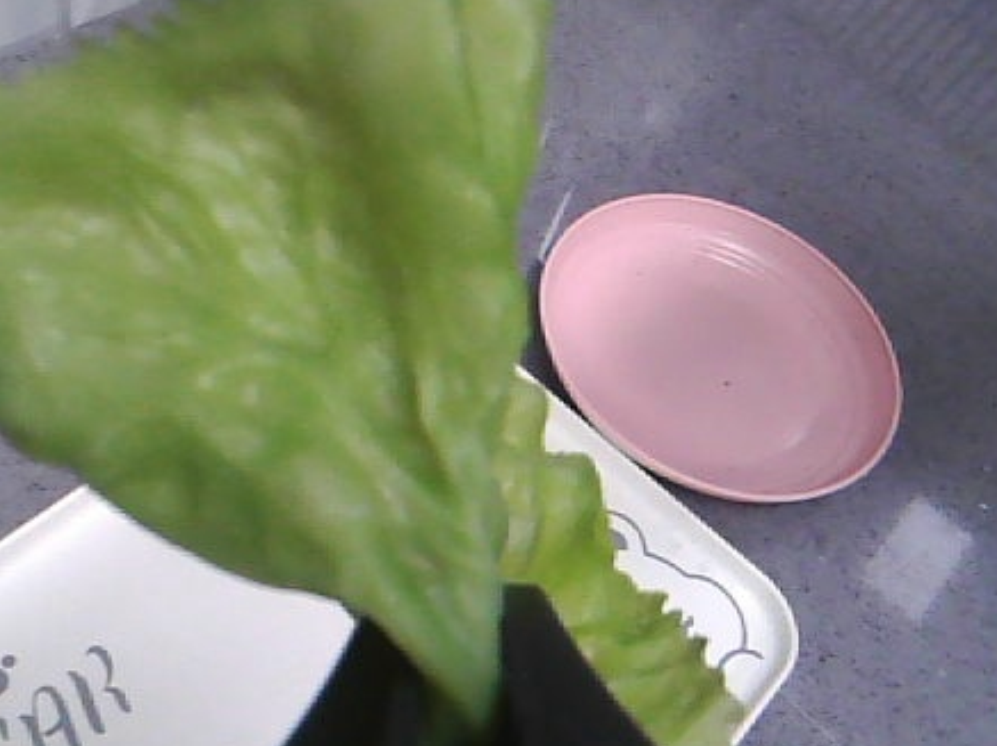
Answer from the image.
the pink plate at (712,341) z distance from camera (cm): 61.1
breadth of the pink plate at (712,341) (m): 0.196
